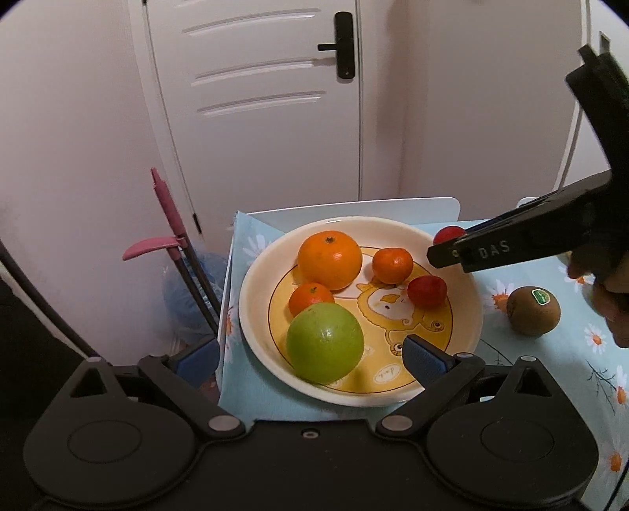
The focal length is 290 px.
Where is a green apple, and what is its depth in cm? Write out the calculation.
Position in the image: (324, 337)
Opposite edges: (289, 360), (359, 325)
Span in the image = √((359 − 289)² + (360 − 325)²) = 78 px
Actual span ≈ 5.1 cm
Distance = focal length × actual span ÷ span in the image = 290 × 5.1 ÷ 78 = 19.0 cm
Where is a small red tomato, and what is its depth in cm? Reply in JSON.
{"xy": [427, 291], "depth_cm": 23.1}
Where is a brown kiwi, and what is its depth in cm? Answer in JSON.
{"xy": [534, 311], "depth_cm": 20.0}
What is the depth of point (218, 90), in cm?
90.2
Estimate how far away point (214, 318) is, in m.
0.588
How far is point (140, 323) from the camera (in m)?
0.824
